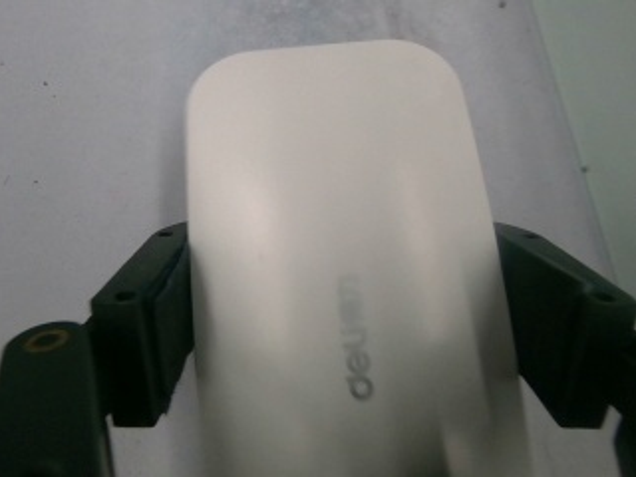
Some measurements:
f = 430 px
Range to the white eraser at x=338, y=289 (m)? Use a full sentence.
The z-distance from the camera to the white eraser at x=338, y=289 is 0.084 meters.

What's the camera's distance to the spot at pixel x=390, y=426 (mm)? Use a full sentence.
Looking through the camera, the spot at pixel x=390, y=426 is about 82 millimeters away.

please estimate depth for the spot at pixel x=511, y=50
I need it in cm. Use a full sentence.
In this image, the depth of the spot at pixel x=511, y=50 is roughly 13.5 centimeters.

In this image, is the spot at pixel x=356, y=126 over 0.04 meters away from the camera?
Yes

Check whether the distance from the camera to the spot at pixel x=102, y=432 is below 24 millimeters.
No

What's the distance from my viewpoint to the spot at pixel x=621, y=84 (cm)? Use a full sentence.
In camera coordinates, the spot at pixel x=621, y=84 has a depth of 11.5 centimeters.

